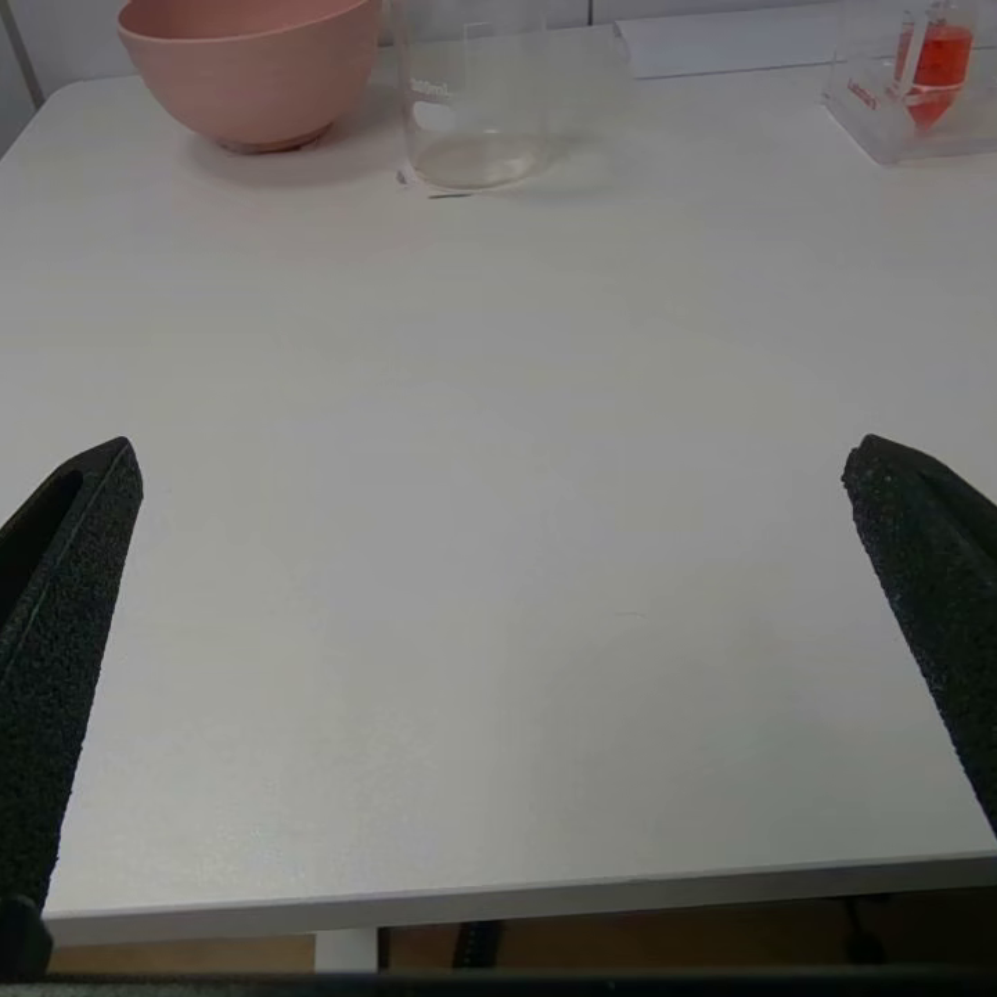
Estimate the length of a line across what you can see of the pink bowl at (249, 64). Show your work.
True span ≈ 12.1 cm
Edge pixels: (141, 76), (367, 76)
Span in the image = 367 - 141 = 226 px
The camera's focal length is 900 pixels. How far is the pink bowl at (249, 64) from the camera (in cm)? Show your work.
Depth = focal length * true span / span in the image = 900 * 12.1 / 226 = 48.2 cm
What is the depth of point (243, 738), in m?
0.25
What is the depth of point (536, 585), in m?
0.28
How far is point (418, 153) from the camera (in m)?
0.45
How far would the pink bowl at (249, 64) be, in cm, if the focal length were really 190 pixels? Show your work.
Depth = focal length * true span / span in the image = 190 * 12.1 / 226 = 10.2 cm
